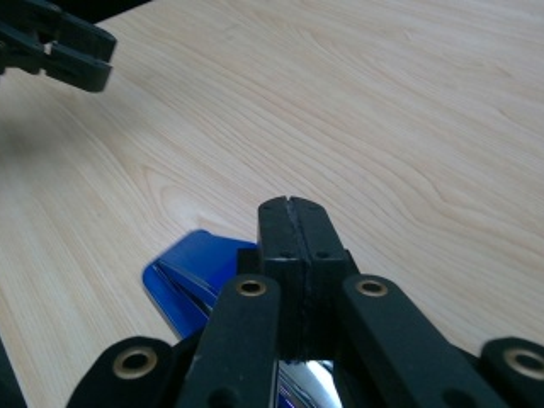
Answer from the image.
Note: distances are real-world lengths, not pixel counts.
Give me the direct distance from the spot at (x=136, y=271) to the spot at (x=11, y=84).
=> About 29.7 centimetres apart.
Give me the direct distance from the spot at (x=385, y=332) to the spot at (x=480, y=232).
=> About 19.4 centimetres apart.
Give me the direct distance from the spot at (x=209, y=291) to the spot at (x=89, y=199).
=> About 14.2 centimetres apart.
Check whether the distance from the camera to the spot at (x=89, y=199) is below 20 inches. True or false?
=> true
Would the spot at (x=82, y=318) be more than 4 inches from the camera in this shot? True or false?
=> true
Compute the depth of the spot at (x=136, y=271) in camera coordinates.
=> Estimated at 22.0 centimetres.
